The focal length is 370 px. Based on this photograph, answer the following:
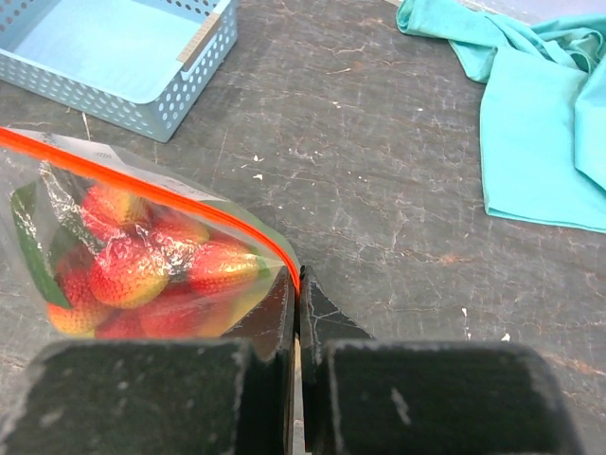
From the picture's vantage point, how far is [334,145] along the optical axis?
0.449m

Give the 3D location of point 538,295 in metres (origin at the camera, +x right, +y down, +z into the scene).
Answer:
(0.252, 0.071, 0.391)

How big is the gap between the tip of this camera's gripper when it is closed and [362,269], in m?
0.254

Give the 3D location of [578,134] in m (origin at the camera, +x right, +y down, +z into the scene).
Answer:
(0.342, -0.117, 0.453)

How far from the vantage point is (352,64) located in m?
0.497

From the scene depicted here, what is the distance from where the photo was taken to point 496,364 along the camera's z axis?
0.108 ft

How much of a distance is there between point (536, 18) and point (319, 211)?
42.4 cm

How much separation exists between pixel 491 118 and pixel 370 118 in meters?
0.152

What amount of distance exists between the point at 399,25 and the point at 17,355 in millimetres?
603

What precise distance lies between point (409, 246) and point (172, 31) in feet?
1.393

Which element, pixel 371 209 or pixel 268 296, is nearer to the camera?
pixel 268 296

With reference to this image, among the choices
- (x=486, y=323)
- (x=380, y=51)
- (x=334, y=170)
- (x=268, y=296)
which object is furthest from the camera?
(x=380, y=51)

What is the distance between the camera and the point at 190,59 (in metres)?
0.386

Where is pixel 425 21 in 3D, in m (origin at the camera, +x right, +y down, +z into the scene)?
(0.165, -0.279, 0.492)

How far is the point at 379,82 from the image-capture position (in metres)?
0.487

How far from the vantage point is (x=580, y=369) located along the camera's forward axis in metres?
0.366

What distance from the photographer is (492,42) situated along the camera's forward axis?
1.639 feet

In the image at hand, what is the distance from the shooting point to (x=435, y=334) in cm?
37.2

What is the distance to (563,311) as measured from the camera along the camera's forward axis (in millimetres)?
386

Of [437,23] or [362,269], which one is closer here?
[362,269]

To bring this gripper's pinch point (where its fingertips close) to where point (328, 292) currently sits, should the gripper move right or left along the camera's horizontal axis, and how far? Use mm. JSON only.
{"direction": "right", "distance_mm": 28}

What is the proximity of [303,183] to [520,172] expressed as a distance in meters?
0.261

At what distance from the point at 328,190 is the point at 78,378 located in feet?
1.318

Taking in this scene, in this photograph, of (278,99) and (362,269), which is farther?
(278,99)

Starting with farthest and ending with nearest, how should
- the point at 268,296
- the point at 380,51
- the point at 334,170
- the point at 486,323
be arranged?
the point at 380,51 > the point at 334,170 > the point at 486,323 > the point at 268,296

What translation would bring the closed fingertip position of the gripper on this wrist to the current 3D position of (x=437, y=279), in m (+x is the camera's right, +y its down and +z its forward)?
(0.146, 0.037, 0.244)

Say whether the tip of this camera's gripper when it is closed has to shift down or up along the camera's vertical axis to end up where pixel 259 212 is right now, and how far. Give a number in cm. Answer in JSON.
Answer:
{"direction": "up", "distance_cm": 3.5}
